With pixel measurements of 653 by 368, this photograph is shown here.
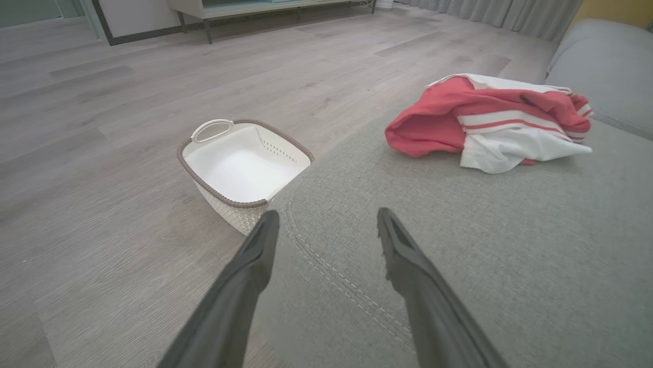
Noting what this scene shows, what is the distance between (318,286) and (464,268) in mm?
108

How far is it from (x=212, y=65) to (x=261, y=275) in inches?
60.95

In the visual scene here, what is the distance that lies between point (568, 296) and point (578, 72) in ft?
2.99

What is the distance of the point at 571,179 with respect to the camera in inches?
9.10

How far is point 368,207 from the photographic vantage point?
0.22 m

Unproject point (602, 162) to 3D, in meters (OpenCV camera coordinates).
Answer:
(0.299, -0.035, 0.255)

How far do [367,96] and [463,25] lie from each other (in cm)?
238.0

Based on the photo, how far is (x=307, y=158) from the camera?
58.9 cm

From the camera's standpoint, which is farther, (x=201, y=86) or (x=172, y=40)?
(x=172, y=40)

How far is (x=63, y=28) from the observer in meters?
1.69

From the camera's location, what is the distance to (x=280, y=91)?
116.0 centimetres

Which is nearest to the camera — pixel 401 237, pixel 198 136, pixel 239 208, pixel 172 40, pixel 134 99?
pixel 401 237

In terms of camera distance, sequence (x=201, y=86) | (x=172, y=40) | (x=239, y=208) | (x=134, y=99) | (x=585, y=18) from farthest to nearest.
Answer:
(x=585, y=18), (x=172, y=40), (x=201, y=86), (x=134, y=99), (x=239, y=208)

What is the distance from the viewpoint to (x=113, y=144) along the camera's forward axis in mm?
801

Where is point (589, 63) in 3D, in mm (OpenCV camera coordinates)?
(825, -411, 729)

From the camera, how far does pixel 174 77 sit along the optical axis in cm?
118.5

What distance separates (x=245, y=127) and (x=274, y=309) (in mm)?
558

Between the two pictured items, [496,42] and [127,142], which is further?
[496,42]

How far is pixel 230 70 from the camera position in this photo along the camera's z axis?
129.0 centimetres

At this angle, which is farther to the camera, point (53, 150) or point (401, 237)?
point (53, 150)

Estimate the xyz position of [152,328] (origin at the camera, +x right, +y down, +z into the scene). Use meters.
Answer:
(-0.320, 0.247, 0.446)

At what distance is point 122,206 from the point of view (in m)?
0.63

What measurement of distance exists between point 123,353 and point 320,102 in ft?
3.41
